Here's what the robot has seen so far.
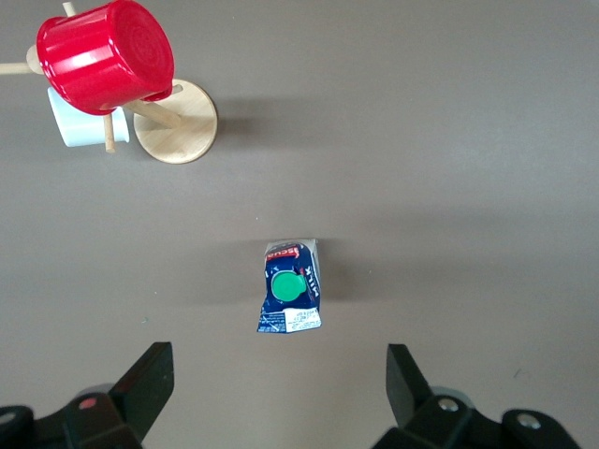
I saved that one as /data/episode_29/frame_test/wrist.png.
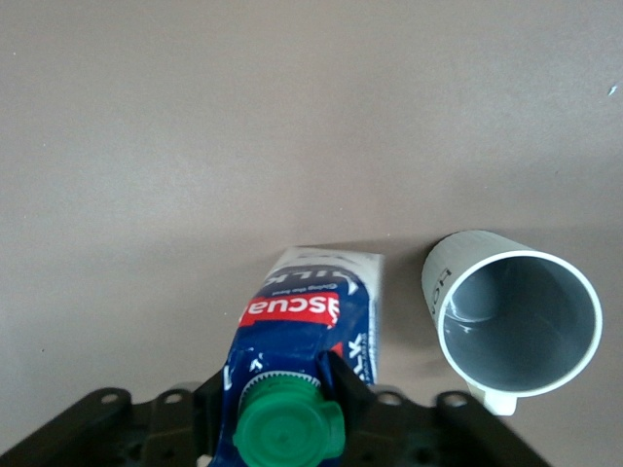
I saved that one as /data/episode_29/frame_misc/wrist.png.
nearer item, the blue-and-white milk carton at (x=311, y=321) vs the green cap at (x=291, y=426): The green cap.
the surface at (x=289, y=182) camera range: 12 inches.
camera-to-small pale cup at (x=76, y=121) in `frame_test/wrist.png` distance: 15 inches.
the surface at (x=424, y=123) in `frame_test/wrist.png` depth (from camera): 22 inches.
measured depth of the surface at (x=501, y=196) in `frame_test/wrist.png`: 22 inches.
